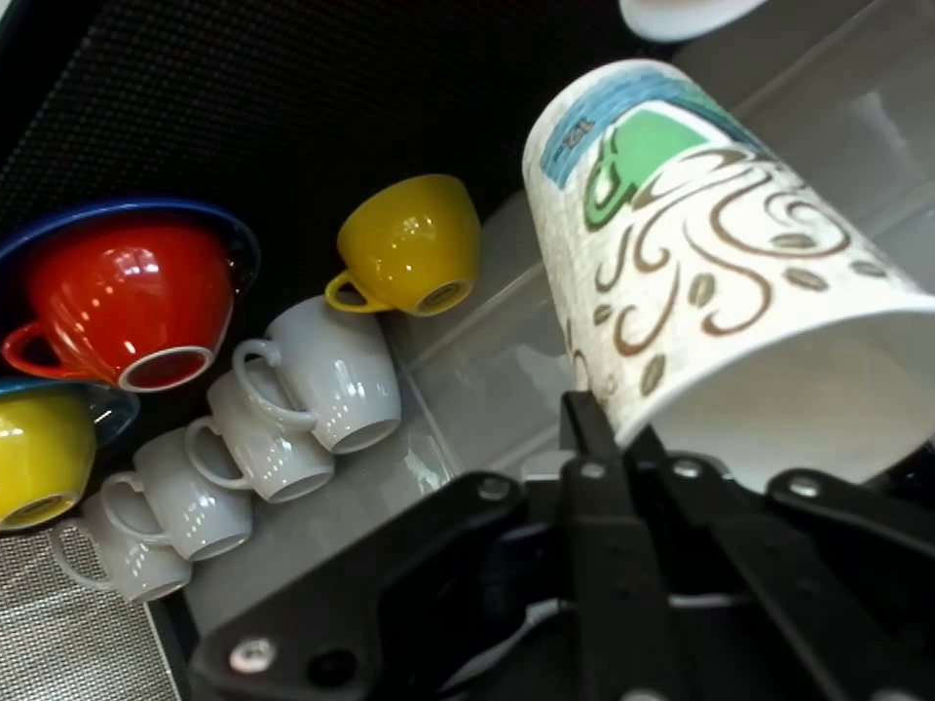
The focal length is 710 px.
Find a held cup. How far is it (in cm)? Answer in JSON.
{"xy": [724, 223], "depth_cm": 15.2}
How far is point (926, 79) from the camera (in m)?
0.381
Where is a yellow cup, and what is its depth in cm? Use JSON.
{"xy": [412, 239], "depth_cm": 42.8}
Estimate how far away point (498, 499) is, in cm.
11.7
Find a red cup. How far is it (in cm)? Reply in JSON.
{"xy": [128, 291], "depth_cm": 32.3}
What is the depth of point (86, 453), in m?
0.435
